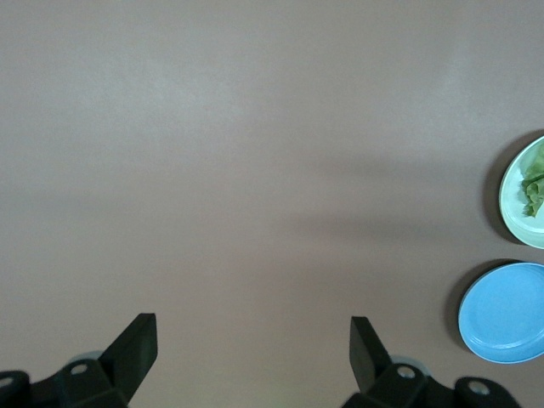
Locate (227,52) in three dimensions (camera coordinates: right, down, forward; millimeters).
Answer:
(-72, -238, 502)

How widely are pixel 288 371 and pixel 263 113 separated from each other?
47.5cm

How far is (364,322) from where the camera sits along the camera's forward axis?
14.2 centimetres

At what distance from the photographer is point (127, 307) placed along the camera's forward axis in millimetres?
598

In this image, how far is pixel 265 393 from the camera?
637 millimetres

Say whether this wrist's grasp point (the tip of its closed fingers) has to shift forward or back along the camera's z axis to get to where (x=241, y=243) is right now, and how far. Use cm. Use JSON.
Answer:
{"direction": "forward", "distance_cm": 40.6}

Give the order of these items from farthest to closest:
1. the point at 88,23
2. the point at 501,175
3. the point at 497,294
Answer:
1. the point at 497,294
2. the point at 501,175
3. the point at 88,23

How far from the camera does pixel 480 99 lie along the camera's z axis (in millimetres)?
516

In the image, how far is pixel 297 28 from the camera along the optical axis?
494 mm

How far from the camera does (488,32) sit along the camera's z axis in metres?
0.494

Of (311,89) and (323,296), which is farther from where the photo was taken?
(323,296)

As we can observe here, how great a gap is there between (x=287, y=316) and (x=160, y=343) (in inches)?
9.66

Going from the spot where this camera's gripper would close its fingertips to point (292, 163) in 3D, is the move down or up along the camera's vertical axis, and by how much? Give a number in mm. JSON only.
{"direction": "up", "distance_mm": 134}

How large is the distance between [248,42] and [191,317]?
478 mm

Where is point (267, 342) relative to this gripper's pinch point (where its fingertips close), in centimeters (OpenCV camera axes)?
(-0.3, 19.0, 44.9)

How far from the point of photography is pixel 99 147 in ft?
1.753

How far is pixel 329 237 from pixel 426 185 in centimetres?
18.2

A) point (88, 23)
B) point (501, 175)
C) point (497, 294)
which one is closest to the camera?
point (88, 23)

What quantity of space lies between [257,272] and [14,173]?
1.442 ft

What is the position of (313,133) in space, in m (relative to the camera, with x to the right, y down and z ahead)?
(0.062, -0.118, 0.528)

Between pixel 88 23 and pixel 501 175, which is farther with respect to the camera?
pixel 501 175

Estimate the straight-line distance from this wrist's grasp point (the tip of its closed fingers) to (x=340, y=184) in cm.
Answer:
41.3

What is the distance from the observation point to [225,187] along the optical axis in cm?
54.8

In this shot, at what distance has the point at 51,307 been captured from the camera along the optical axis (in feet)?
1.963

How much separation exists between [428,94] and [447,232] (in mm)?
232

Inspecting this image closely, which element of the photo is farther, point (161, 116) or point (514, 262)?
point (514, 262)

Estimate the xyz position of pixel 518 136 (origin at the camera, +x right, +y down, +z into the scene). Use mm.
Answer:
(394, -115, 528)
